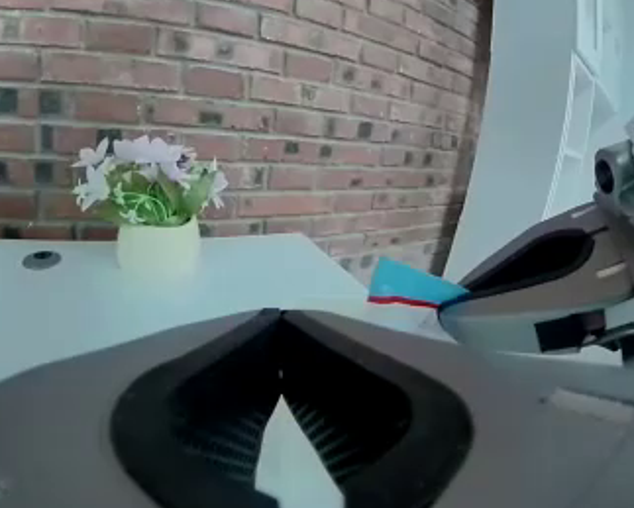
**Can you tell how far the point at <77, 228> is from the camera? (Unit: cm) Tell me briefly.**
Roughly 41.5 centimeters.

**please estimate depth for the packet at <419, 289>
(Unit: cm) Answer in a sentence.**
It's 17.5 centimeters away.

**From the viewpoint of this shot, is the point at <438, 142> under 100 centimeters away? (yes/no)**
Yes.

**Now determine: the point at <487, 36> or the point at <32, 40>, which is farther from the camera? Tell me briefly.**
The point at <487, 36>, by depth.

